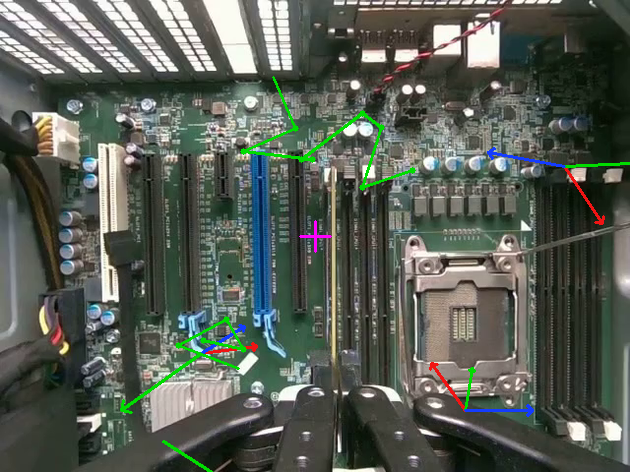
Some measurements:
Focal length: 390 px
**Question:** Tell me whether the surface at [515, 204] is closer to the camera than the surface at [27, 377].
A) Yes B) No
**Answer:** B

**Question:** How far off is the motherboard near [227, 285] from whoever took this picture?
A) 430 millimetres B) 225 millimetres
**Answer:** B

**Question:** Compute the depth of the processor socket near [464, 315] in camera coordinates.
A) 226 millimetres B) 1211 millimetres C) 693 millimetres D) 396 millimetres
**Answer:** A

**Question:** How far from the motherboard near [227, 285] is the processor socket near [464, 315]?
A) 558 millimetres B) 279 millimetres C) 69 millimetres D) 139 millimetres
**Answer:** D

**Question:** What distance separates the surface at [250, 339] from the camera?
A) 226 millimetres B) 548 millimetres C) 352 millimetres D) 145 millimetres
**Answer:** A

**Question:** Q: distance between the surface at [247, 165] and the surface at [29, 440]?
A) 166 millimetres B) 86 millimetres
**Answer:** A

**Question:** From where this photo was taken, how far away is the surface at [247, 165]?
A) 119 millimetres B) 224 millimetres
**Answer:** B

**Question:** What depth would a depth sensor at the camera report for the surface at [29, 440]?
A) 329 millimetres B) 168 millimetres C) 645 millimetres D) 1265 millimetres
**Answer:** B

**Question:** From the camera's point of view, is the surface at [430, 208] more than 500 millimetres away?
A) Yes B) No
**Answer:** B

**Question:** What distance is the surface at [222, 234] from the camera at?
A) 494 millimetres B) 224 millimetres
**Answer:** B

